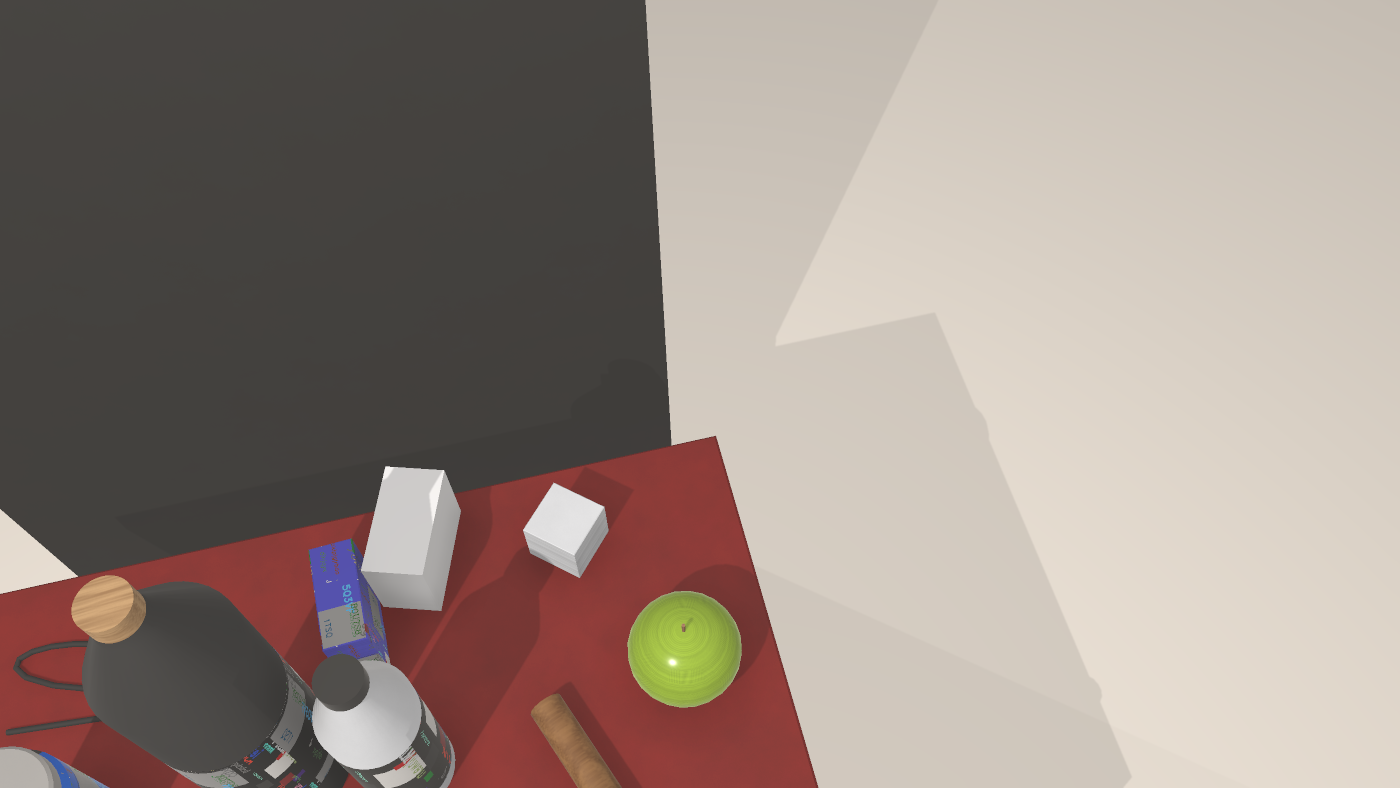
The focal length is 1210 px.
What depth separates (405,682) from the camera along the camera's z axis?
75.2 centimetres

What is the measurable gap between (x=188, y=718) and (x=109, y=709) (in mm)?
40

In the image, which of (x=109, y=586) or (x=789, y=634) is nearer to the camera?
(x=109, y=586)

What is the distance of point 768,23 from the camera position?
2383 mm

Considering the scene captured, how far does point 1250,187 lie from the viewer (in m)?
2.158

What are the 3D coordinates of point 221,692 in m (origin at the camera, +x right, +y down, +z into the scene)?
(-0.258, 0.161, 0.655)

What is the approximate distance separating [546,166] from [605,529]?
33.5cm

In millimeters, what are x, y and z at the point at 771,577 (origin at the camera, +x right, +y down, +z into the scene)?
(105, 270, 1783)

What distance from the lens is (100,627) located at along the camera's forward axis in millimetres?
594

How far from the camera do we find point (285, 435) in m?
1.324

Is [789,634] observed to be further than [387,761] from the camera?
Yes

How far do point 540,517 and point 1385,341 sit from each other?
5.418 ft

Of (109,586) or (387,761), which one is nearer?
(109,586)

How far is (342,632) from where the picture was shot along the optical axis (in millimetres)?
839

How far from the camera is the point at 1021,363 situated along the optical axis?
6.467ft

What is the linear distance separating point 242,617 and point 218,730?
62 mm

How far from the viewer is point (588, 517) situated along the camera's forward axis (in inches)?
36.05
